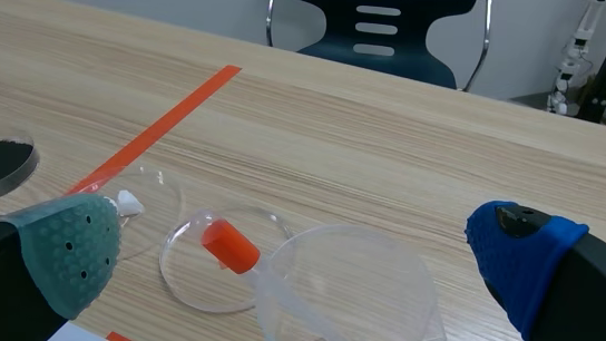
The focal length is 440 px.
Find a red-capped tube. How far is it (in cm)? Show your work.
Pixel: (230, 246)
Edge pixels: (207, 228), (252, 267)
Span in the image = sqrt((252 - 207)^2 + (267 - 228)^2) = 60 px
Real span ≈ 2.3 cm
Depth = focal length * real span / span in the image = 440 * 2.3 / 60 = 16.9 cm
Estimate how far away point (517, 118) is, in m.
0.458
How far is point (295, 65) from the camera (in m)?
0.512
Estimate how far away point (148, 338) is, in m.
0.261
